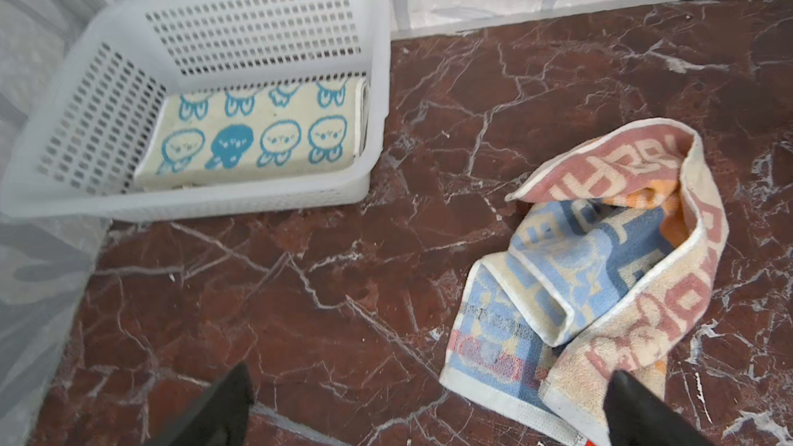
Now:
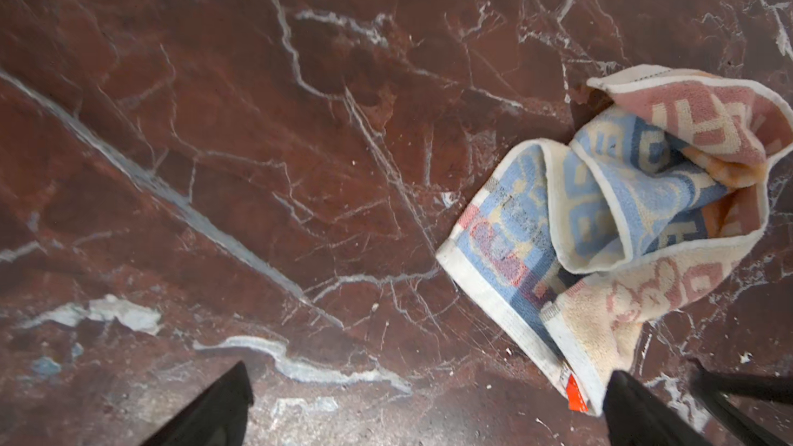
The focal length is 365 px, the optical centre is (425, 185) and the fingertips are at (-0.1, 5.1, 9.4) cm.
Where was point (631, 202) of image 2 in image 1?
[552, 269]
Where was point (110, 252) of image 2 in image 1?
out of view
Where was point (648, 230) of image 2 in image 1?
[574, 283]
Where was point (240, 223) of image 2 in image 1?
[306, 413]
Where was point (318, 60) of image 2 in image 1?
[326, 288]
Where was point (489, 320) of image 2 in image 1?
[508, 421]
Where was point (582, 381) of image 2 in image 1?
[599, 444]
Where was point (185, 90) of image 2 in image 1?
[263, 343]
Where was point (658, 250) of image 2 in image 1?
[630, 290]
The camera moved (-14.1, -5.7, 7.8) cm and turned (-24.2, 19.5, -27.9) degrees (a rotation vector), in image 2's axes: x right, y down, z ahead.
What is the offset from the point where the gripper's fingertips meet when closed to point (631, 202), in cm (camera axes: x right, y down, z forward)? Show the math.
In image 1: (552, 269)
Lens distortion: small
Corrected for the turn = (552, 269) rotated by (24.2, -19.5, 27.9) degrees = (411, 134)
Parallax in x = 411 - 631 = -220 px
Pixels from centre = 411 - 425 = -14 px
Depth = (focal length · move right - pixels from centre · move ahead) / parallax = (365 · (-14.1) - (-14) · 7.8) / (-220) = (-5146.5 - (-109.2)) / (-220) = -5037.3 / (-220) = 22.9 cm
Right of the camera = (x - centre x) · depth / focal length = (631 - 425) · 22.9 / 365 = 12.9 cm
Down from the camera = (y - centre y) · depth / focal length = (202 - 185) · 22.9 / 365 = 1.1 cm
From the fingertips = (right, down, depth) - fingertips = (12.9, 1.1, 22.9) - (-0.1, 5.1, 9.4) = (13.0, -4.0, 13.5) cm
If I closed now, would that point be between the fingertips? no
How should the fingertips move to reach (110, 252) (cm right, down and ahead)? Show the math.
In image 1: out of view, so can't triangulate
Depth ≈ 18.2 cm
Right of the camera ≈ -15.8 cm
Down from the camera ≈ 3.1 cm
From the fingertips = (right, down, depth) - fingertips = (-15.8, 3.1, 18.2) - (-0.1, 5.1, 9.4) = (-15.7, -2.0, 8.8) cm
If I closed now, would that point be between the fingertips? no
